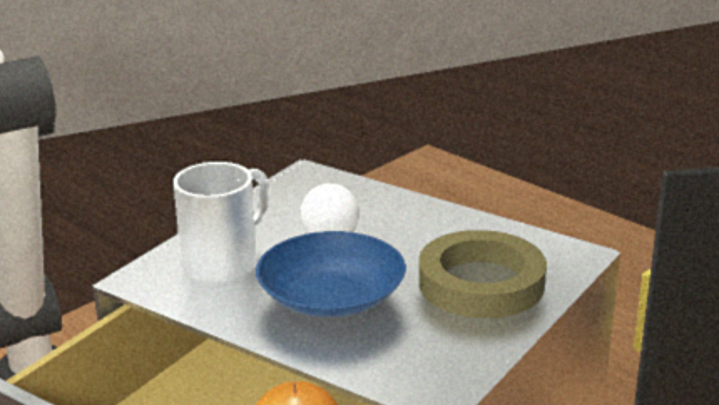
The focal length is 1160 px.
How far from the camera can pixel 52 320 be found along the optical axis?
4.207 feet

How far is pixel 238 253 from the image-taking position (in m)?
1.052

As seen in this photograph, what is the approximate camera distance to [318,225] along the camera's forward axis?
1088mm

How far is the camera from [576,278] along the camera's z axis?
1.056 m

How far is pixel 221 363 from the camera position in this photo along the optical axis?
1.152 m

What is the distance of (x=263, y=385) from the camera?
112.0cm

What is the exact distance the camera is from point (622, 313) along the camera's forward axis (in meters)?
1.466

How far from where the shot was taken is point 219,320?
1002 mm
